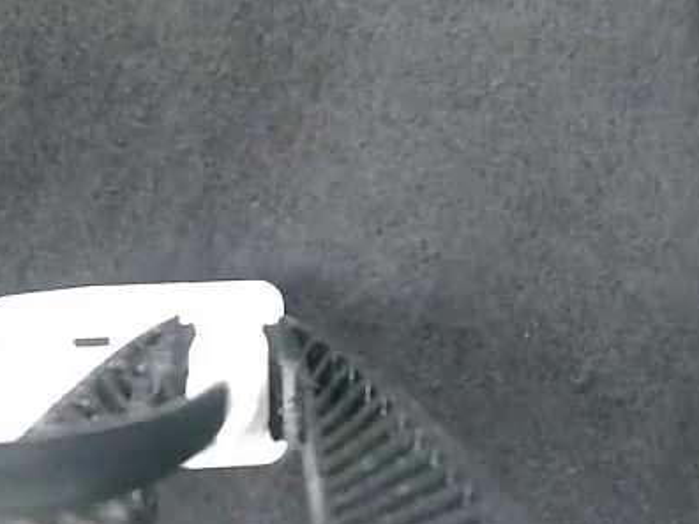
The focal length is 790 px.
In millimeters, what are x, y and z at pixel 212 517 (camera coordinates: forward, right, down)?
(137, -24, 44)

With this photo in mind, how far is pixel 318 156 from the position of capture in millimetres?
137

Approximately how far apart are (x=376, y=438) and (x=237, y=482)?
0.044 meters

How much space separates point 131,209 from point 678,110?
0.307 feet

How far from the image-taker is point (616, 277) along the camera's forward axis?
13.8 cm

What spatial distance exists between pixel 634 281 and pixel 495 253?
0.078ft

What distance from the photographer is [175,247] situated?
0.137m

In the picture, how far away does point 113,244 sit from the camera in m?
0.137

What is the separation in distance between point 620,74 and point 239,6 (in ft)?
0.212

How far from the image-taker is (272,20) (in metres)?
0.134

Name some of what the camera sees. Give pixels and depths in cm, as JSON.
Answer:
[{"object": "black cloth", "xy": [269, 41], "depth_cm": 13.4}]

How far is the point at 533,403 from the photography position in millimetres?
139

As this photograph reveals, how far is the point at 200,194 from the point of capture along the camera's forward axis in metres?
0.137

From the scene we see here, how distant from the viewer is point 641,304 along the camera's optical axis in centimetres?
13.8

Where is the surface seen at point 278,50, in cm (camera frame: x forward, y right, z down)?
(13.4, -1.2, -3.6)
